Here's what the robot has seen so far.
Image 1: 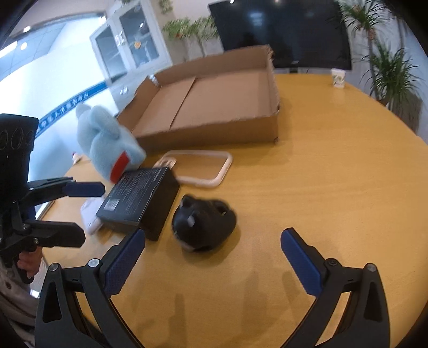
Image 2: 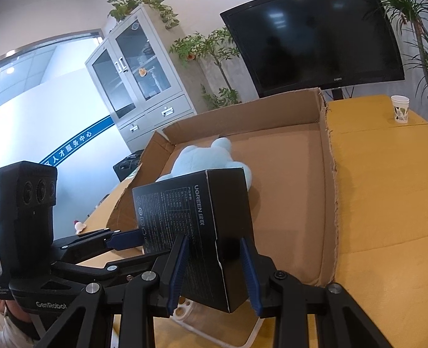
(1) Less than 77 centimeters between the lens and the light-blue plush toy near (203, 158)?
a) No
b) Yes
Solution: b)
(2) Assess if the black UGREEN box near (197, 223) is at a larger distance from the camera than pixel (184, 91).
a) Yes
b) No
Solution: b)
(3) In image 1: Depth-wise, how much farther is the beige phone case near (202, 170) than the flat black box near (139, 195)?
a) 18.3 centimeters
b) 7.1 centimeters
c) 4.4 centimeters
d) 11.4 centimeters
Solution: b)
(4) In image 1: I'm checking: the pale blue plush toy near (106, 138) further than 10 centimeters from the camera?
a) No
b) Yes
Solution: b)
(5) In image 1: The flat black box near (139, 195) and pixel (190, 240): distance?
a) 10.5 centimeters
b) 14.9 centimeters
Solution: a)
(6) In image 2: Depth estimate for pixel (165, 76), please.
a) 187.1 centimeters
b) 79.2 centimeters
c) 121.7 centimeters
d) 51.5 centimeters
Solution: c)
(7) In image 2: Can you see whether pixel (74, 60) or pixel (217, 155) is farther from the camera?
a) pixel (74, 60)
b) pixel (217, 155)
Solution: a)
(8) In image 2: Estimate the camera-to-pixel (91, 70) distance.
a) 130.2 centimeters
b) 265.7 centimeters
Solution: a)
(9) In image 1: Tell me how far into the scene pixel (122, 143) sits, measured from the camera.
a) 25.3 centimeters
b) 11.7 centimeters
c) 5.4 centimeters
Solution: a)
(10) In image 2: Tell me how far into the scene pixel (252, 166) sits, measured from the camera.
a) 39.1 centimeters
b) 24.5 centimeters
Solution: a)
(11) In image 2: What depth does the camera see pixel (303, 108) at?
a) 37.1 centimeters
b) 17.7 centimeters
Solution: a)
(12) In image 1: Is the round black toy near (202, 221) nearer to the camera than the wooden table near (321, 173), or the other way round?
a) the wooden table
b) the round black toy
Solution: b)
